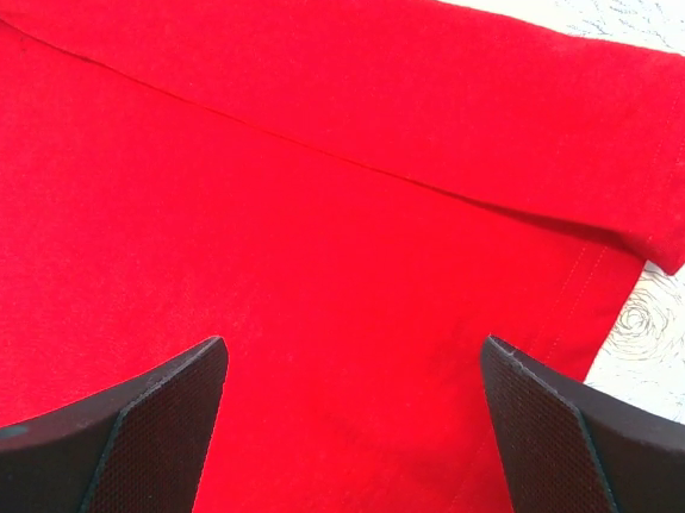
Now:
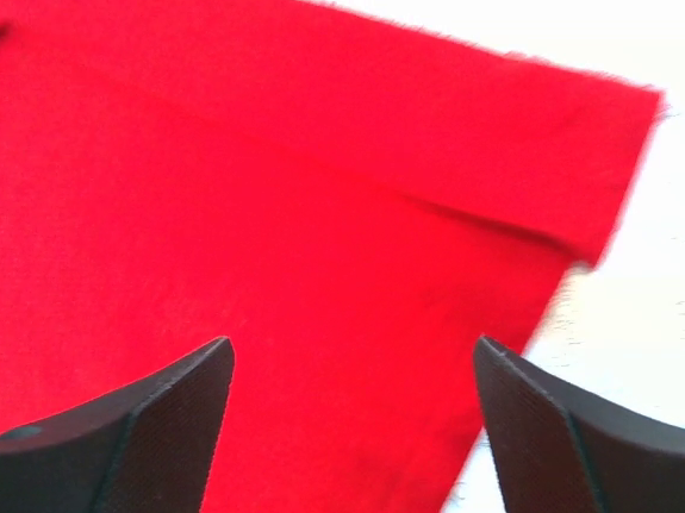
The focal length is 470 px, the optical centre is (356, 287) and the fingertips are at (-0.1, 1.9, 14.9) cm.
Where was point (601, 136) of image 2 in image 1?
[678, 122]
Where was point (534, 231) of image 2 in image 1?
[601, 228]
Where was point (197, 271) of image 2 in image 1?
[202, 275]
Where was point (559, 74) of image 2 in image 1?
[630, 53]
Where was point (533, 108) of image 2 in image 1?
[598, 92]
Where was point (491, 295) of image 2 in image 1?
[551, 301]
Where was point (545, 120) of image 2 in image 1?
[612, 106]
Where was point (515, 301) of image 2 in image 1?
[580, 307]
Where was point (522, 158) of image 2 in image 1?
[585, 148]
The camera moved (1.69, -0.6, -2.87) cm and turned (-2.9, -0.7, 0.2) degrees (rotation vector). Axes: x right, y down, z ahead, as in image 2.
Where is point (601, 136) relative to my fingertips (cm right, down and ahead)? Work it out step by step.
Match in image 1: (678, 122)
Lens distortion: small
Without the rotation = (678, 122) rotated by (2.9, 0.7, -0.2) degrees = (692, 92)
Disparity in x = 692 - 601 = 91 px
Pixels from centre = 692 - 356 = 336 px
Depth = (focal length * move right - pixels from centre * move ahead) / disparity = (470 * 1.69 - 336 * (-2.87)) / 91 = (794.3 - (-964.32)) / 91 = 1758.62 / 91 = 19.3 cm
Right of the camera: about 10.2 cm
Down from the camera: about -6.3 cm
Offset = (right, down, depth) - fingertips = (10.2, -6.3, 19.3) - (-0.1, 1.9, 14.9) = (10.3, -8.2, 4.4) cm
Between the fingers? no
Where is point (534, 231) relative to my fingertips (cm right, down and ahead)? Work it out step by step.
Match in image 1: (601, 228)
Lens distortion: small
Without the rotation = (601, 228) rotated by (2.9, 0.7, -0.2) degrees = (610, 202)
Disparity in x = 610 - 534 = 76 px
Pixels from centre = 610 - 356 = 254 px
Depth = (focal length * move right - pixels from centre * move ahead) / disparity = (470 * 1.69 - 254 * (-2.87)) / 76 = (794.3 - (-728.98)) / 76 = 1523.28 / 76 = 20.0 cm
Right of the camera = (x - centre x) * depth / focal length = (534 - 356) * 20.0 / 470 = 7.6 cm
Down from the camera = (y - centre y) * depth / focal length = (231 - 287) * 20.0 / 470 = -2.4 cm
Offset = (right, down, depth) - fingertips = (7.6, -2.4, 20.0) - (-0.1, 1.9, 14.9) = (7.7, -4.3, 5.1) cm
Between the fingers? no
